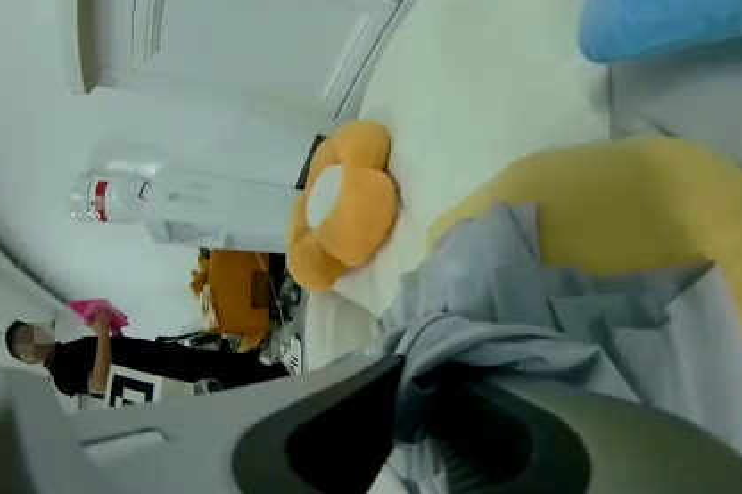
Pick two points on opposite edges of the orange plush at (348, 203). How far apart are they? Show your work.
True size ≈ 28.1 cm
Endpoints: (316, 290), (378, 123)
Size in the image = √((378 - 316)² + (290 - 123)²) = 178 px
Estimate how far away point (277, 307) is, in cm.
156.8
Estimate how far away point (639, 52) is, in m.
0.085
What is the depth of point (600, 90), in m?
0.160
